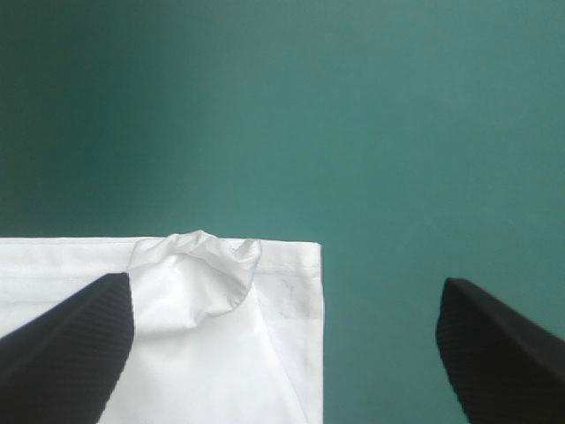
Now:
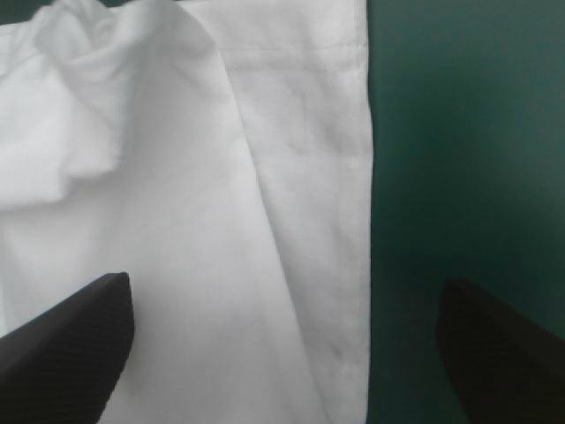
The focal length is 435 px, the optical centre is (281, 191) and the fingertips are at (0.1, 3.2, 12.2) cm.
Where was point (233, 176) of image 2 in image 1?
[255, 327]
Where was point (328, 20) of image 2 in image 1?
[309, 255]
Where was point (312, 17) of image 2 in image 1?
[302, 253]
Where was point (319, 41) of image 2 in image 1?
[305, 264]
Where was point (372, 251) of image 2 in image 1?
[324, 371]
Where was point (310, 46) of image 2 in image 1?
[300, 265]
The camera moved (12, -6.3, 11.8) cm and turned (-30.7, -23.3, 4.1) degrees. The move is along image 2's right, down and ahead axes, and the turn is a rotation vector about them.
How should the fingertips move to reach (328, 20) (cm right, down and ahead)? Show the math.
In image 1: (309, 255)
Lens distortion: small
Corrected for the turn = (309, 255) rotated by (30.7, 23.3, -4.1) degrees = (513, -9)
Shift in x = 513 − 328 = 185 px
Pixels from centre = 513 − 281 = 232 px
Depth = (focal length × move right − pixels from centre × move ahead) ÷ shift = (435 × 12 − 232 × 11.8) ÷ 185 = (5220 − 2737.6) ÷ 185 = 2482.4 ÷ 185 = 13.4 cm
Right of the camera = (x − centre x) × depth ÷ focal length = (328 − 281) × 13.4 ÷ 435 = 1.4 cm
Down from the camera = (y − centre y) × depth ÷ focal length = (20 − 191) × 13.4 ÷ 435 = -5.3 cm
From the fingertips = (right, down, depth) − fingertips = (1.4, -5.3, 13.4) − (0.1, 3.2, 12.2) = (1.3, -8.5, 1.2) cm
Would closing now pinch that exact spot? no
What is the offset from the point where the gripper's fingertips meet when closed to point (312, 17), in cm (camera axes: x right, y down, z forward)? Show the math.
In image 1: (302, 253)
Lens distortion: small
Corrected for the turn = (302, 253) rotated by (30.7, 23.3, -4.1) degrees = (504, -11)
Shift in x = 504 − 312 = 192 px
Pixels from centre = 504 − 281 = 223 px
Depth = (focal length × move right − pixels from centre × move ahead) ÷ shift = (435 × 12 − 223 × 11.8) ÷ 192 = (5220 − 2631.4) ÷ 192 = 2588.6 ÷ 192 = 13.5 cm
Right of the camera = (x − centre x) × depth ÷ focal length = (312 − 281) × 13.5 ÷ 435 = 1.0 cm
Down from the camera = (y − centre y) × depth ÷ focal length = (17 − 191) × 13.5 ÷ 435 = -5.4 cm
From the fingertips = (right, down, depth) − fingertips = (1.0, -5.4, 13.5) − (0.1, 3.2, 12.2) = (0.9, -8.6, 1.3) cm
Would closing now pinch that exact spot? no
